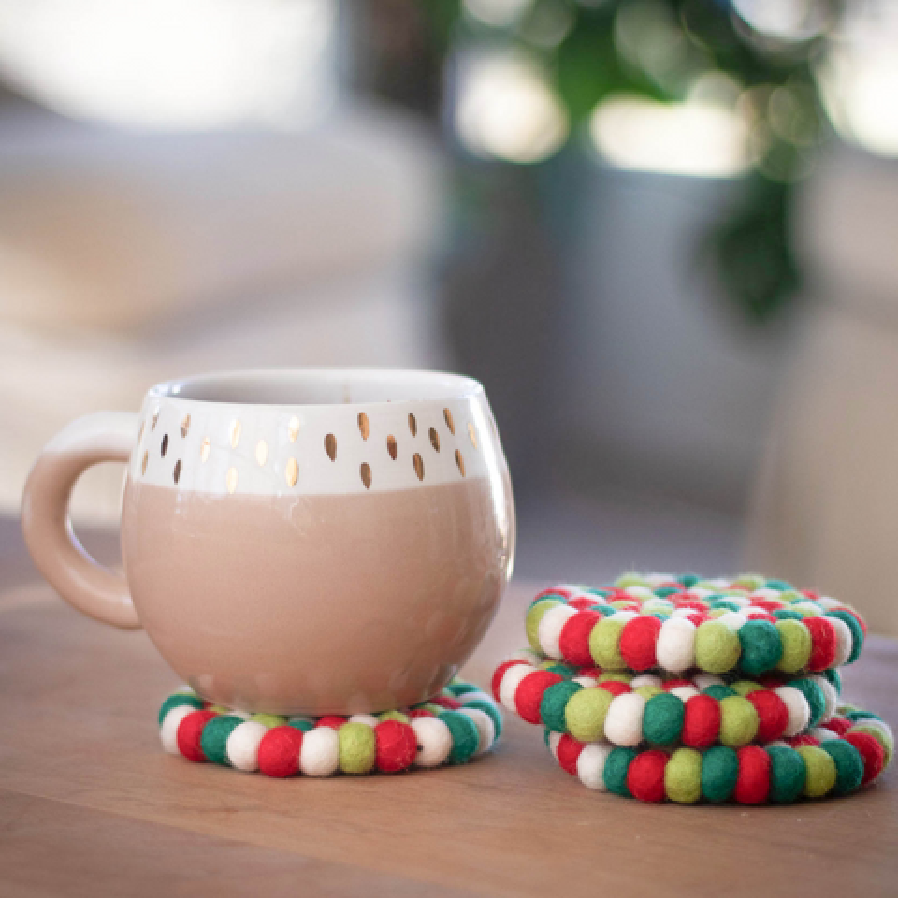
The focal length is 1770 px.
Q1. How far is the white felt ball @ [625, 719] from where the picture was taken (centimetres)? Answer in JSON.
A1. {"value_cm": 47.8}

Q2. Work out how far the green felt ball @ [683, 777] is from the camera's viewpoint. In centimetres, please. Answer in JSON.
A2. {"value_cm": 48.2}

Q3. Please report the distance between the lens and the red felt ball @ [648, 775]. In centimetres, please. Answer in JSON.
A3. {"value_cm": 48.4}

Q4. Estimate the distance between the camera and the felt ball coaster @ [661, 706]. In centimetres, please. Answer in JSON.
A4. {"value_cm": 47.7}

Q5. Depth estimate for the ceramic mug @ [292, 534], please. In centimetres, please. Answer in JSON.
A5. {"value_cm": 49.2}

Q6. For this image, determine the depth of the spot at [601, 661]. In centimetres, please. Answer in JSON.
A6. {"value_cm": 49.2}

Q7. What is the distance between the camera and the spot at [345, 747] (centimetres)? Answer in JSON.
A7. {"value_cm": 50.7}

